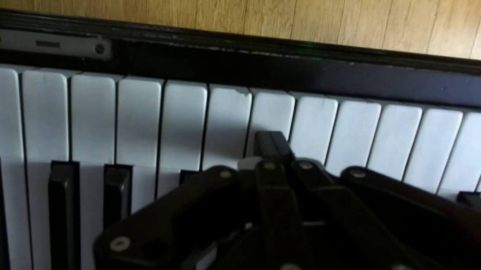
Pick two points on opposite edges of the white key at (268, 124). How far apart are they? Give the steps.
Actual span ~ 2.1 cm
Opposite edges: (251, 122), (290, 127)
Span in pixels = sqrt((290 - 251)**2 + (127 - 122)**2) = 39 px
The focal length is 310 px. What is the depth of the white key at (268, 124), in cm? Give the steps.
Distance = focal length * actual span / span in pixels = 310 * 2.1 / 39 = 16.7 cm
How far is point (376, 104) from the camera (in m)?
0.166
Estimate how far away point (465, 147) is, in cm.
17.5
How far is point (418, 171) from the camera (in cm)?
17.8
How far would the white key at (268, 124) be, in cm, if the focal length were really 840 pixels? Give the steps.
Distance = focal length * actual span / span in pixels = 840 * 2.1 / 39 = 45.2 cm
